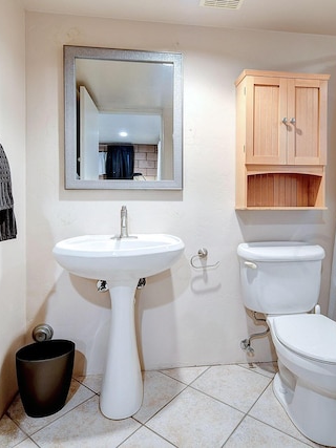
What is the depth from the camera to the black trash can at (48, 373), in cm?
141.0
